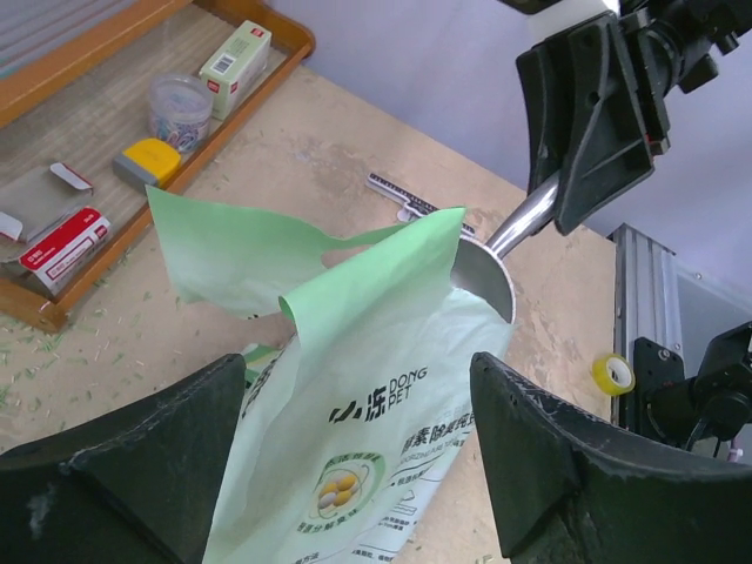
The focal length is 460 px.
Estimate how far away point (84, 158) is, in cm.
43.6
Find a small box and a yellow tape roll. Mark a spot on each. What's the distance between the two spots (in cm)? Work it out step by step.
Small box: pixel (233, 67), depth ≈ 48.8 cm
Yellow tape roll: pixel (612, 370), depth ≈ 55.1 cm
Gap in the image plane ≈ 55.5 cm
Depth gap = 55.1 − 48.8 = 6.3 cm
Distance = √(gap in the image plane² + depth gap²) = √(55.5² + 6.3²) = 55.9 cm
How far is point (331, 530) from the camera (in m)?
0.22
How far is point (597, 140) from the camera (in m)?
0.28
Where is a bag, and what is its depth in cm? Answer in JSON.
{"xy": [356, 422], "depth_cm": 18.5}
